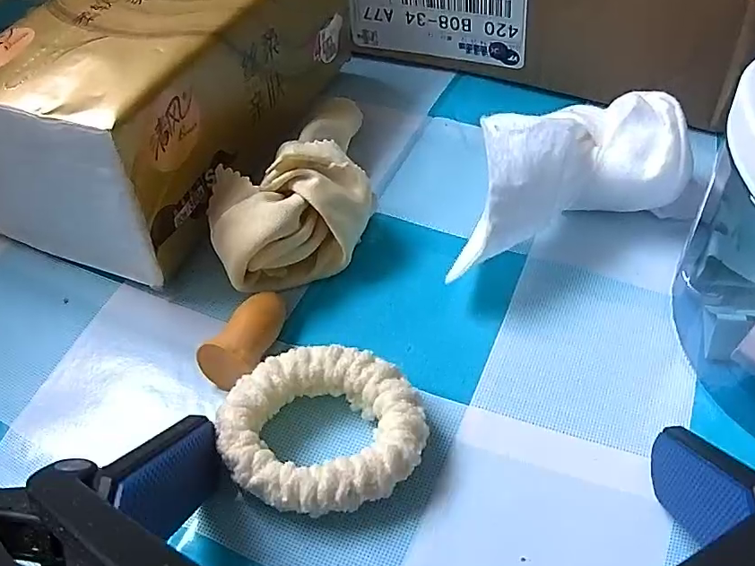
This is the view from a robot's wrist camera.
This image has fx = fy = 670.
Q: Can I get the width of the cream knitted hair scrunchie at pixel 343,483?
a) 4.0 inches
b) 1.2 inches
c) 1.8 inches
d) 2.7 inches
A: c
Q: For the log: distance between the cream knitted hair scrunchie at pixel 343,483 and the white tissue at pixel 622,154?
a) 1.0 inches
b) 4.9 inches
c) 0.5 inches
d) 2.2 inches
A: b
